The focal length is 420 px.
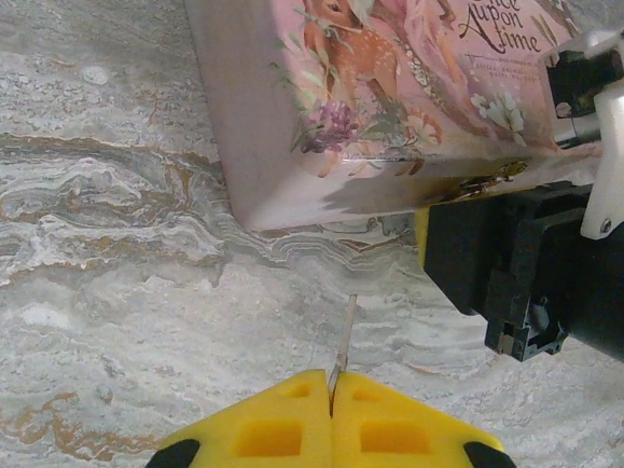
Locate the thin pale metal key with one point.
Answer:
(345, 330)

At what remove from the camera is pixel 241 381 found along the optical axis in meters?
0.193

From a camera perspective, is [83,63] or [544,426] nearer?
[83,63]

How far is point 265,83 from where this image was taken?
0.164 metres

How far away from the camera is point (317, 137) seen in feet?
0.478

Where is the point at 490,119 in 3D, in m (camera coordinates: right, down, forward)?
(0.086, -0.055, 0.200)

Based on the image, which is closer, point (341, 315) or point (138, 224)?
point (138, 224)

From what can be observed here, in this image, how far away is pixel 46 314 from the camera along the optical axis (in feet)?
0.549

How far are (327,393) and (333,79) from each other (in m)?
0.118

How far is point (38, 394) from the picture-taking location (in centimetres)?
15.8

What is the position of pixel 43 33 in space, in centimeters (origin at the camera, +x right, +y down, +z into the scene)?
(-12.6, -9.4, 20.1)

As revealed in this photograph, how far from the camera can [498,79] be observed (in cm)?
21.4

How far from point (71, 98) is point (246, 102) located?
0.278 feet

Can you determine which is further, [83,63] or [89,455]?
[83,63]

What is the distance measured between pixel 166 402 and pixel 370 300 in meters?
0.118

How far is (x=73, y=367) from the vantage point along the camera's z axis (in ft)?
0.544

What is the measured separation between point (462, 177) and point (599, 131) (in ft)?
0.208

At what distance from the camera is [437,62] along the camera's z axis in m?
0.193
